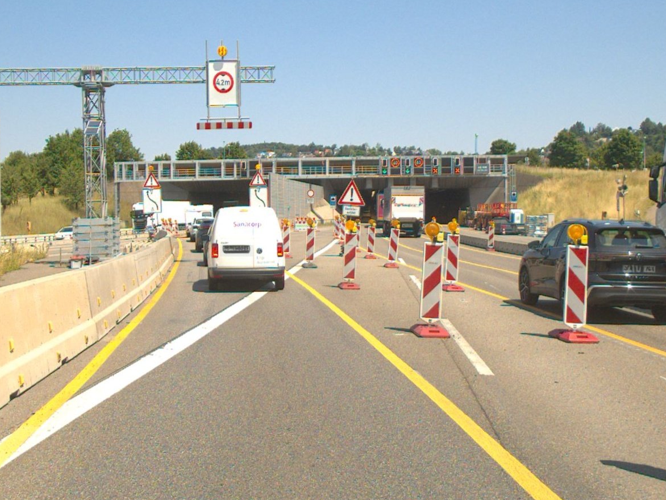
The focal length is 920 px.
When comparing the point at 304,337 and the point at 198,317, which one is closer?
the point at 304,337

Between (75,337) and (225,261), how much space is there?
9.57m

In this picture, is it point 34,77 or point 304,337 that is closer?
point 304,337

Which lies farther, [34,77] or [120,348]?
[34,77]

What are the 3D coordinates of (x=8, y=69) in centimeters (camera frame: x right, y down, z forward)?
(-1152, -610, 3184)

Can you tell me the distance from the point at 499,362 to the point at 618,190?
59185 mm

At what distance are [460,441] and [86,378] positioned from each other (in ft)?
13.5

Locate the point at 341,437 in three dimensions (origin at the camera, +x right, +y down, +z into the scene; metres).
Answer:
(0.06, 1.30, 6.75)

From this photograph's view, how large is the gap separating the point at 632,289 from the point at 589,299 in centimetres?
92

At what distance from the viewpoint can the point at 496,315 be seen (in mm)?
15867

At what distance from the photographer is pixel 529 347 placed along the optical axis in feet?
39.0

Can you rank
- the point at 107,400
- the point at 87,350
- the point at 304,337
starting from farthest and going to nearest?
the point at 304,337, the point at 87,350, the point at 107,400

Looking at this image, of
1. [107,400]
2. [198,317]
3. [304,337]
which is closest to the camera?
[107,400]

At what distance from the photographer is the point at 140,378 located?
29.8 feet

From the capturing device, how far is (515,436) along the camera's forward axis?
6.86 metres

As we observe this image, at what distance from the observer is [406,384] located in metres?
8.94

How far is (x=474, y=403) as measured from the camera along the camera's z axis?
8.13m

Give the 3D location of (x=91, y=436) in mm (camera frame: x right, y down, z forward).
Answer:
(-1733, 1278, 6542)

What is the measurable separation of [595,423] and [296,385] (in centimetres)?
277

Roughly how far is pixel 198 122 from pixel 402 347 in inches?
889

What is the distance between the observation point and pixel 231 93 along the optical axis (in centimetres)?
3308

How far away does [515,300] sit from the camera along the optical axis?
19.0 metres

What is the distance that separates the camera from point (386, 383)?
895cm
